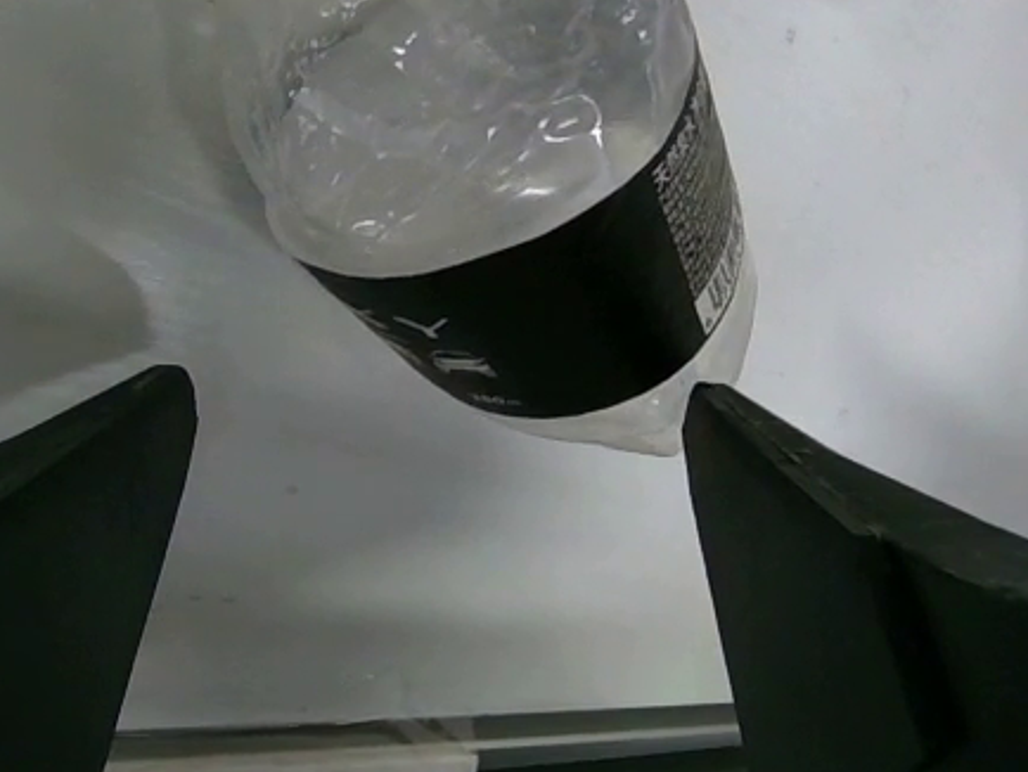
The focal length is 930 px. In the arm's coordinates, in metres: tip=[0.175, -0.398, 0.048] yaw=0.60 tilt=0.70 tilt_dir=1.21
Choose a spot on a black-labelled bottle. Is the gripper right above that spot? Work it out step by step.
Black-labelled bottle: pixel (460, 84)
Where the gripper would land: (329, 308)
Offset right in the image: about -0.005 m (measured in the arm's xy plane; from this camera angle, the point appears right of the landing spot)
Offset up in the image: about 0.055 m
Image right, in the arm's axes = (cos(yaw), sin(yaw)) = (cos(0.60), sin(0.60)) = (0.825, 0.565)
Image up, in the arm's axes = (-sin(yaw), cos(yaw)) = (-0.565, 0.825)
Move = offset right * image right + offset up * image up = -0.005 * (0.825, 0.565) + 0.055 * (-0.565, 0.825) = (-0.035, 0.043) m
New position = tip + move = (0.175, -0.398) + (-0.035, 0.043) = (0.140, -0.355) m
Distance to move = sqrt((-0.035)^2 + 0.043^2) = 0.055 m
Lined up (within 0.02 m)? 0.055 >= 0.02, so no
